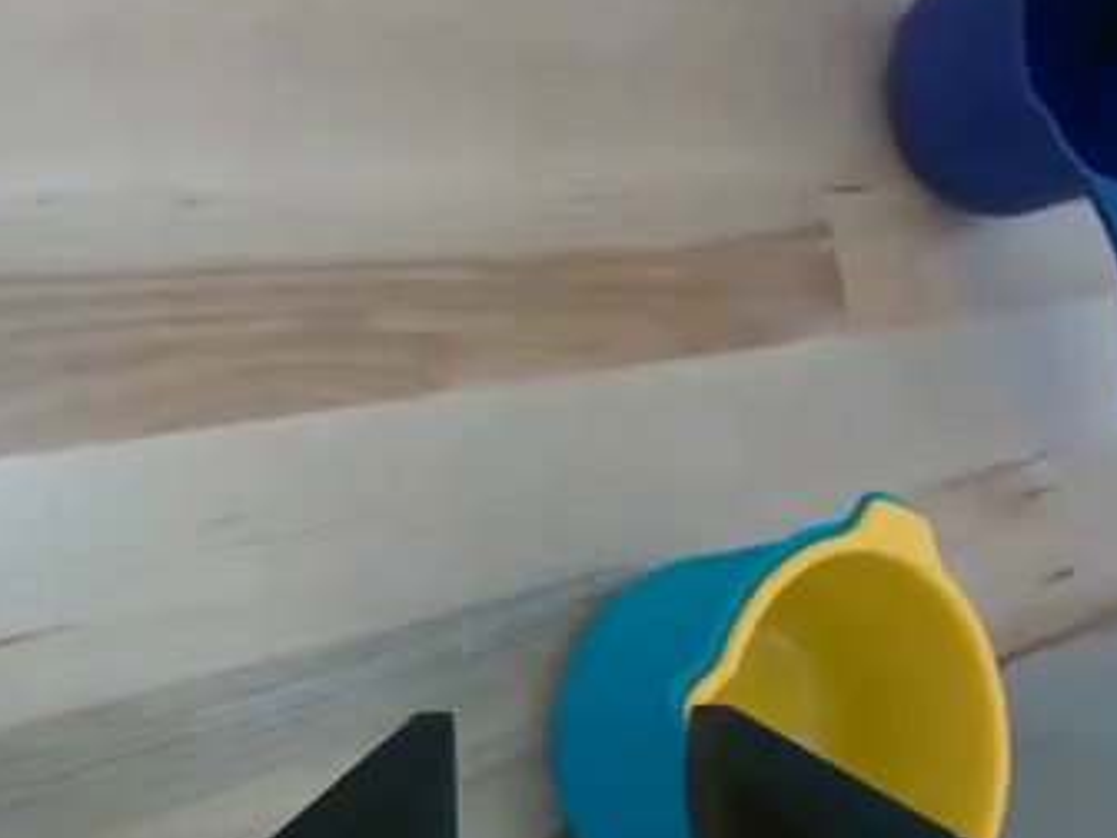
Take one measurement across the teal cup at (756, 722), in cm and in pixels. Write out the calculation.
Actual span ≈ 9.3 cm
Opposite edges: (555, 786), (992, 648)
Apparent span = sqrt((992 - 555)^2 + (786 - 648)^2) = 458 px
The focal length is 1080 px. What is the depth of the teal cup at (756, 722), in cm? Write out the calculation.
Distance = focal length * actual span / apparent span = 1080 * 9.3 / 458 = 21.9 cm
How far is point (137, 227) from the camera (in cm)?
19.1
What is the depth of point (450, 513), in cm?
22.0
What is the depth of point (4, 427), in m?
0.178
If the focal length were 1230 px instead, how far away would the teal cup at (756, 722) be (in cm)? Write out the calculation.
Distance = focal length * actual span / apparent span = 1230 * 9.3 / 458 = 25.0 cm
